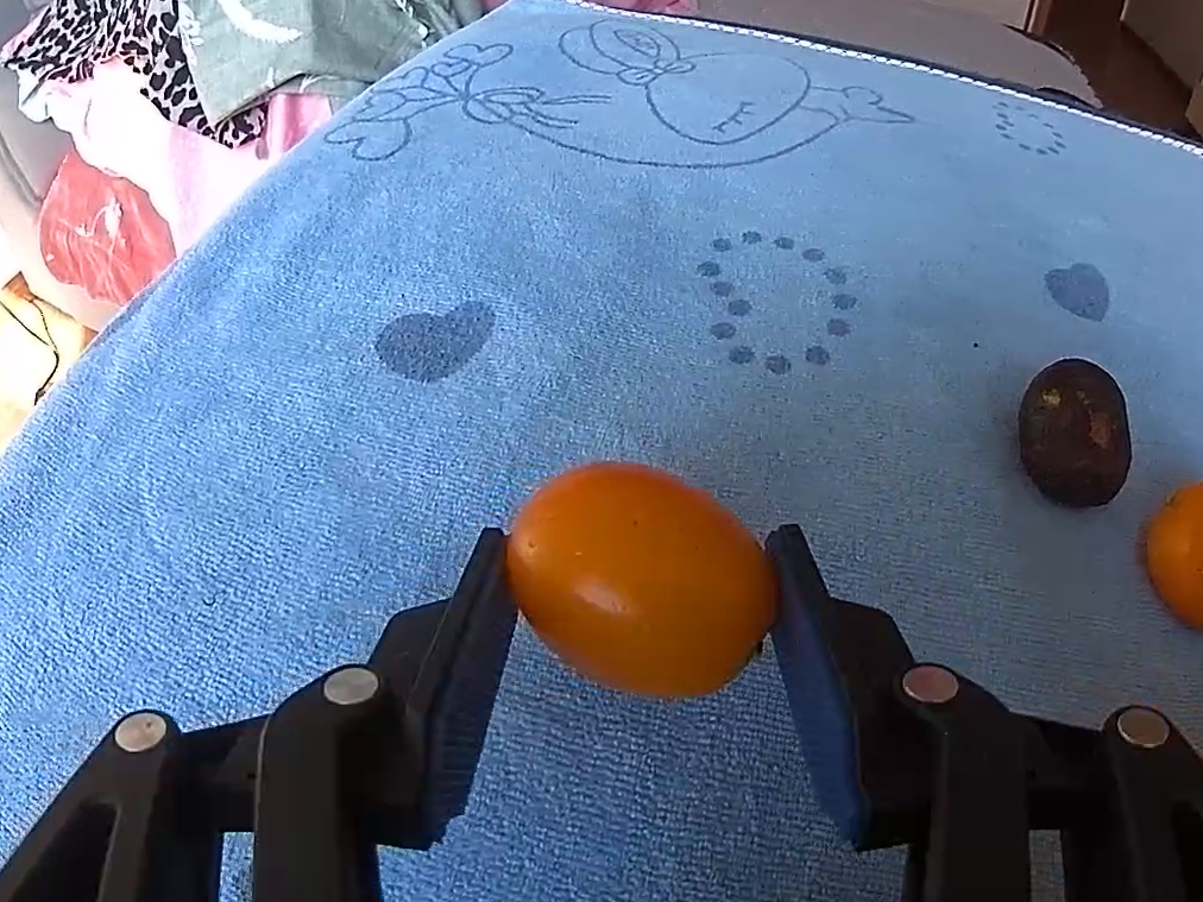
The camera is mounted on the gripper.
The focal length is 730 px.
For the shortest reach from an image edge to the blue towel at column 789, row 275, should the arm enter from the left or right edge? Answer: Right.
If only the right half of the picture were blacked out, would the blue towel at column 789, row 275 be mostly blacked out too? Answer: Yes.
